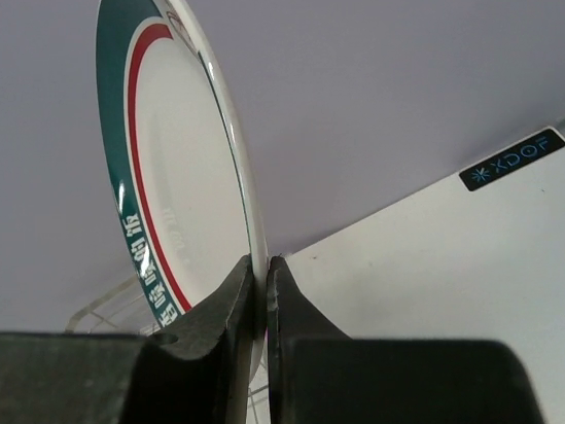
Of the surface at x=302, y=190 and the surface at x=244, y=323, which one is farther from the camera?
the surface at x=302, y=190
Of the surface at x=345, y=90 and the surface at x=500, y=145, which one is farther from the camera?
the surface at x=500, y=145
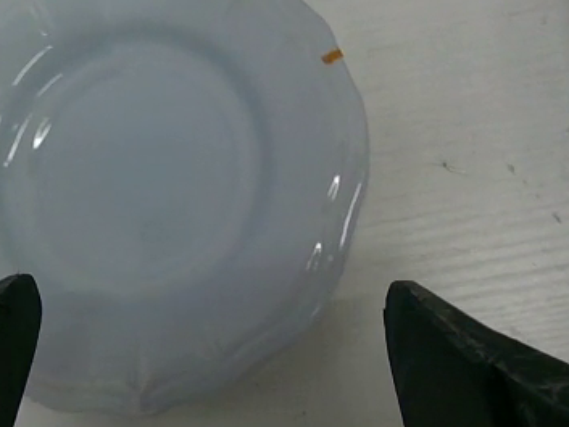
Of the surface at x=53, y=387 and the surface at x=518, y=390, which one is farther from the camera?
the surface at x=53, y=387
